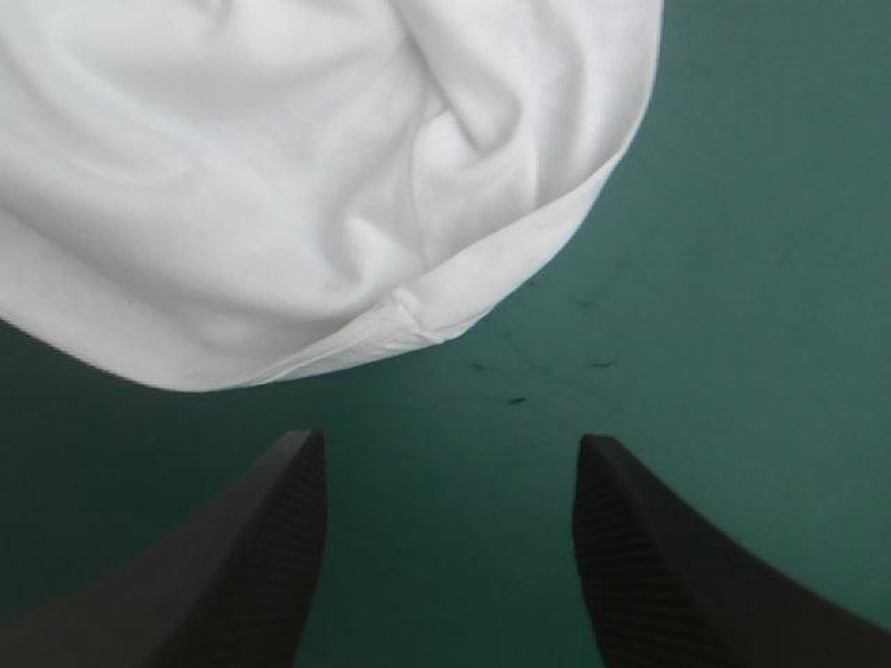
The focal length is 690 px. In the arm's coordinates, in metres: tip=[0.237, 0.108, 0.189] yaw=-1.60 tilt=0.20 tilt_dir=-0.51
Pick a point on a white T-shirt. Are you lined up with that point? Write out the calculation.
White T-shirt: pixel (258, 191)
Where the gripper would land: (418, 349)
Offset right in the picture ≈ -0.049 m
Offset up in the picture ≈ 0.048 m
Picture right, in the arm's axes = (cos(yaw), sin(yaw)) = (cos(-1.60), sin(-1.60)) = (-0.029, -1.000)
Picture up, in the arm's axes = (-sin(yaw), cos(yaw)) = (1.000, -0.029)
Move = offset right × picture right + offset up × picture up = -0.049 × (-0.029, -1.000) + 0.048 × (1.000, -0.029) = (0.049, 0.048) m
Goal = tip + move = (0.237, 0.108) + (0.049, 0.048) = (0.286, 0.156) m
Length of the move = √(0.049² + 0.048²) = 0.069 m
Lined up (within 0.02 m)? 0.069 ≥ 0.02, so no
